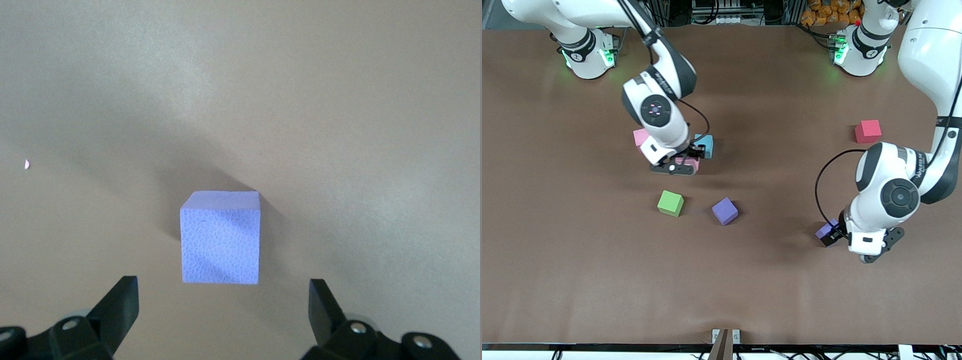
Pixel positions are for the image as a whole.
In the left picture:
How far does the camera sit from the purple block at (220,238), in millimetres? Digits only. 217
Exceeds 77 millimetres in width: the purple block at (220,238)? no
